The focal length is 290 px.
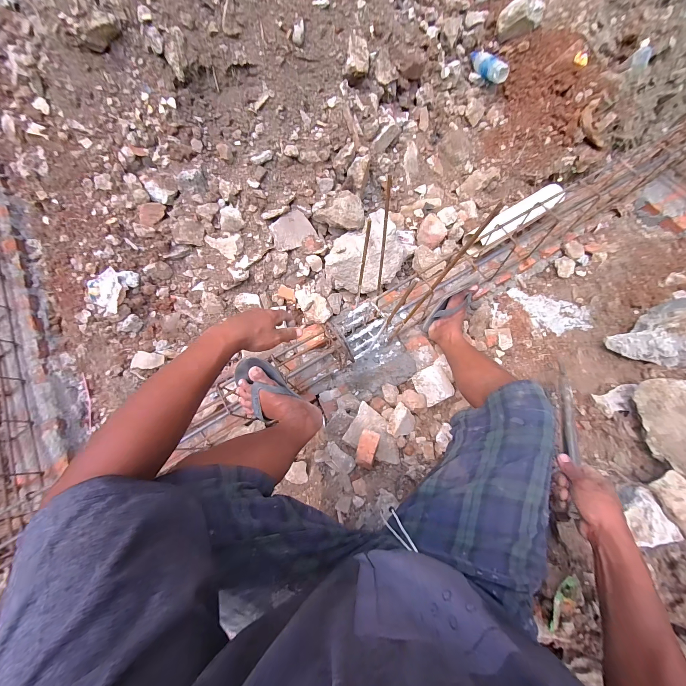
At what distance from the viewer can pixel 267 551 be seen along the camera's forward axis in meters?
0.366

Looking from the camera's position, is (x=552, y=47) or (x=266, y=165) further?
(x=552, y=47)

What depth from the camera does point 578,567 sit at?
1.839 feet

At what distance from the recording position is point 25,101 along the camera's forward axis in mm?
798

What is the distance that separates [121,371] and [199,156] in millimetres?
674

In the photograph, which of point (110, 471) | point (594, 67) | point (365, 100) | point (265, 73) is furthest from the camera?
point (594, 67)

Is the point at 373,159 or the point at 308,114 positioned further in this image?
the point at 373,159

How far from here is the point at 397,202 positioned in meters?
1.016

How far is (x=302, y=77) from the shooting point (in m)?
0.850

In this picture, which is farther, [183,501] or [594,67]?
[594,67]

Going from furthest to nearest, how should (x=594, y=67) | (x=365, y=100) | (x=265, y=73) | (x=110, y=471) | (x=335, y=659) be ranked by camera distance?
(x=594, y=67), (x=365, y=100), (x=265, y=73), (x=110, y=471), (x=335, y=659)

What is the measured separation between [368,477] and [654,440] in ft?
1.999

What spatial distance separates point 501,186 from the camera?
106.2cm

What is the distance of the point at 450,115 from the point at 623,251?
75.3 centimetres

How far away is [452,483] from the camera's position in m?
0.520

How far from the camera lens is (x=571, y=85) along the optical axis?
1009 millimetres

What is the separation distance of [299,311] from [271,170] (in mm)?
429

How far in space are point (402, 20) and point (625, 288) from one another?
3.608ft

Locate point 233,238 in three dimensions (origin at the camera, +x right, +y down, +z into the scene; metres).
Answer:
(-0.337, -0.321, 0.886)

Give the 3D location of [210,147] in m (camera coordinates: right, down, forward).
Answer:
(-0.398, -0.585, 0.866)

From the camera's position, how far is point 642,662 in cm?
32.3

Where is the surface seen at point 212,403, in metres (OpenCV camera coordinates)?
(-0.394, 0.181, 0.872)

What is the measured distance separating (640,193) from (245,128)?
1.394 m
